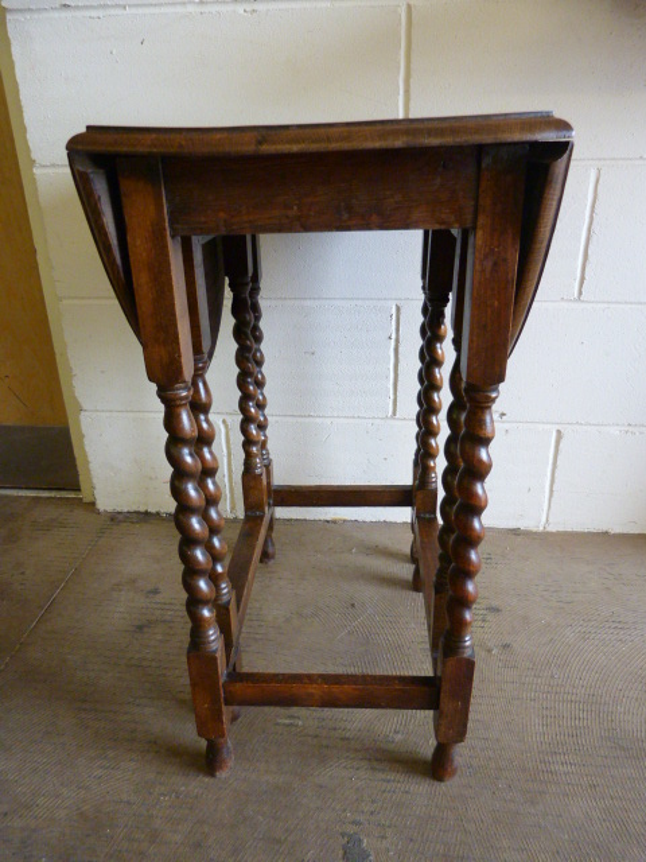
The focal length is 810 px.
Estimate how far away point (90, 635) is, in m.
1.095
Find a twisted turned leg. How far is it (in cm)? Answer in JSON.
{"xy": [463, 579], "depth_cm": 79.8}
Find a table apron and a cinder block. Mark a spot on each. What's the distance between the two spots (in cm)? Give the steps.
Table apron: pixel (322, 190), depth ≈ 68.6 cm
Cinder block: pixel (291, 345), depth ≈ 124.8 cm
Offset in the image plane ≈ 8.7 cm
Depth offset = 124.8 − 68.6 = 56.2 cm
Distance = √(offset in the image plane² + depth offset²) = √(8.7² + 56.2²) = 56.9 cm
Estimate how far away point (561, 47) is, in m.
1.035
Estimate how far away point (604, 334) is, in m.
1.189
